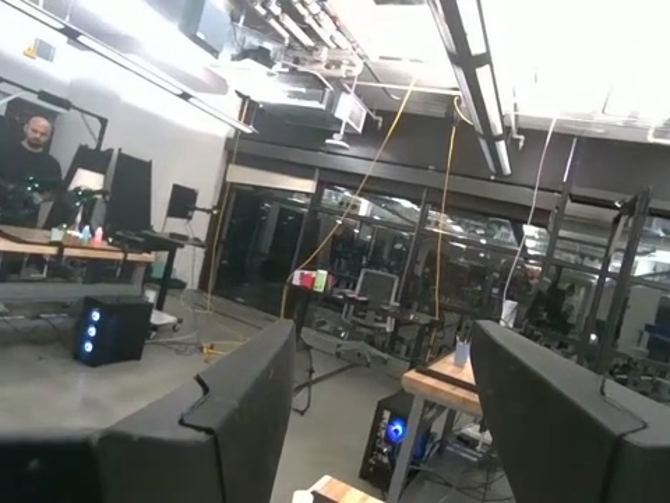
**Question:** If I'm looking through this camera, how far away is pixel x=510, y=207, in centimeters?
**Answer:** 470.5cm

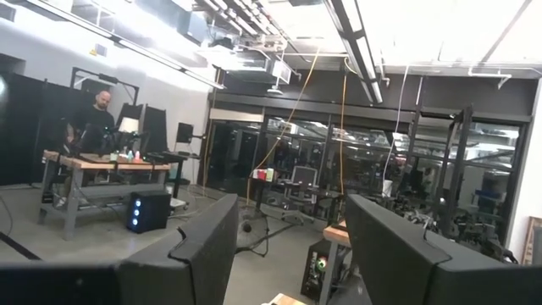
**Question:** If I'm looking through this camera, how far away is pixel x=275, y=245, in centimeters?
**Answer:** 389.3cm

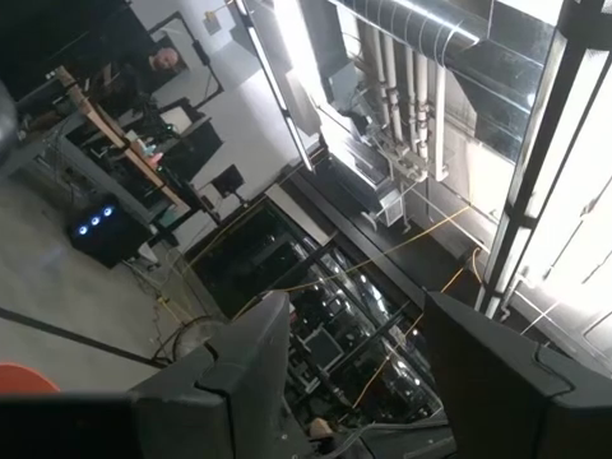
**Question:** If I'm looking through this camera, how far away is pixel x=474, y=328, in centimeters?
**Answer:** 8.1cm

